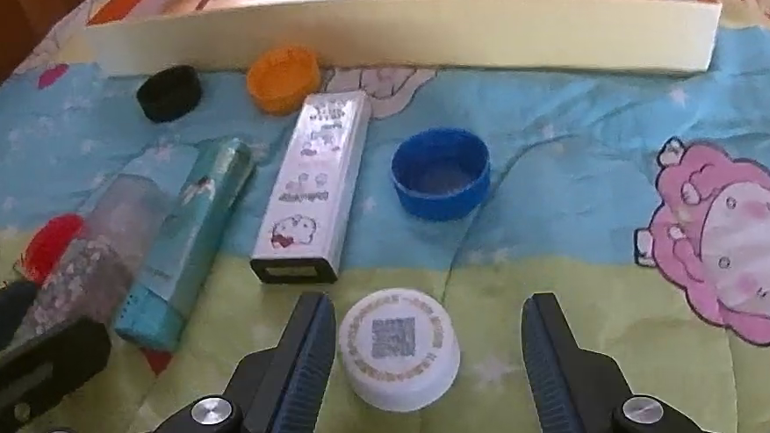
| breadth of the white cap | 0.028 metres |
